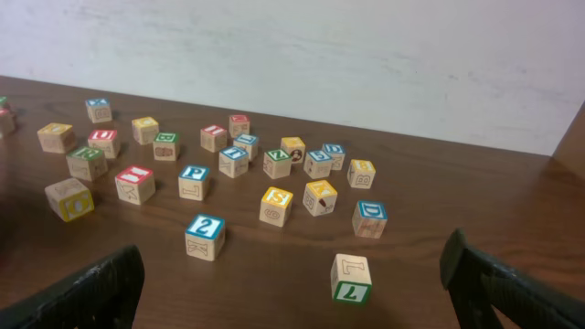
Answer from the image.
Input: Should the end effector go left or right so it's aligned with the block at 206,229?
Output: It's left for the block at 206,229.
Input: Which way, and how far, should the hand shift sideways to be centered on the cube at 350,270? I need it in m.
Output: 0.054 meters to the right.
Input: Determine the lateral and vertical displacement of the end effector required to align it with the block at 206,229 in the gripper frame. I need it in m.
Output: It's 0.081 meters to the left and 0.105 meters down in the gripper's frame.
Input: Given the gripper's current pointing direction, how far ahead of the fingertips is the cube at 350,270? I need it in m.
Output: 0.132 meters.
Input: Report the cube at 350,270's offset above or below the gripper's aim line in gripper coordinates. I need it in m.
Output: The up/down move of the end effector in its own frame that lines it up with the cube at 350,270 is 0.128 meters down.
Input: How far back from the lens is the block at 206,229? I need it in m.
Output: About 0.284 meters.
